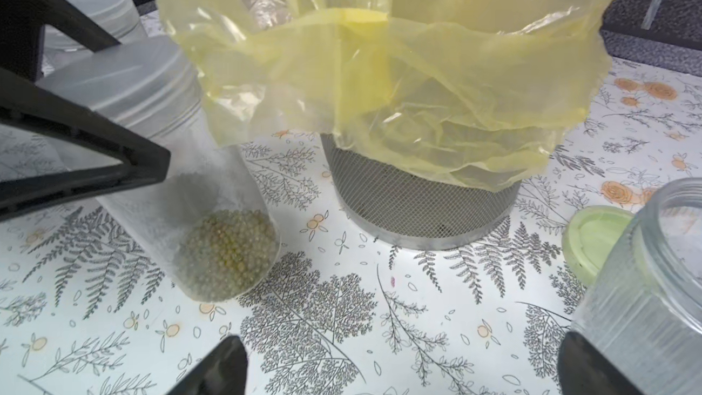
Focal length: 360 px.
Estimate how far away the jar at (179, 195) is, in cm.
18.7
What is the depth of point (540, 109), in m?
0.174
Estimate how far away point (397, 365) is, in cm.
24.3
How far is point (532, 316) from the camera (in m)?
0.267
